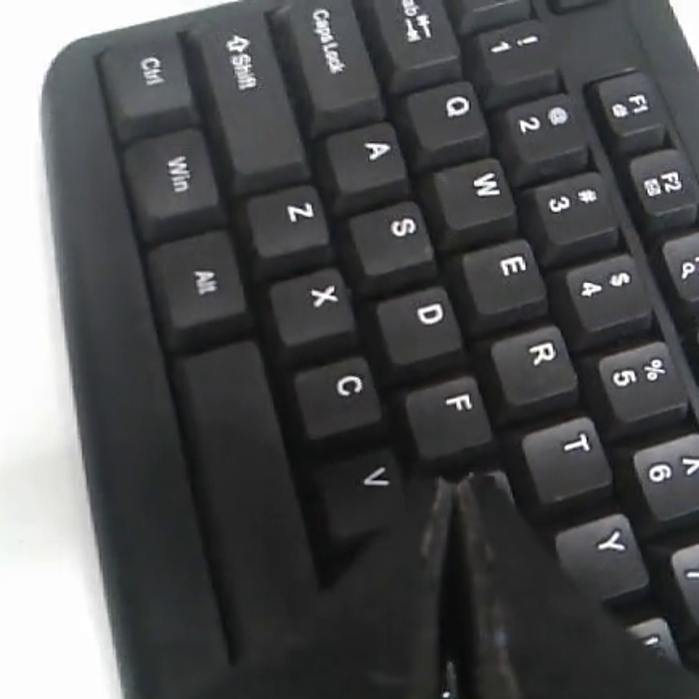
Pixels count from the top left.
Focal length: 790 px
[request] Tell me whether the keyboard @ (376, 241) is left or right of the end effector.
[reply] Left
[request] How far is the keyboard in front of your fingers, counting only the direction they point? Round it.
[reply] 6 centimetres
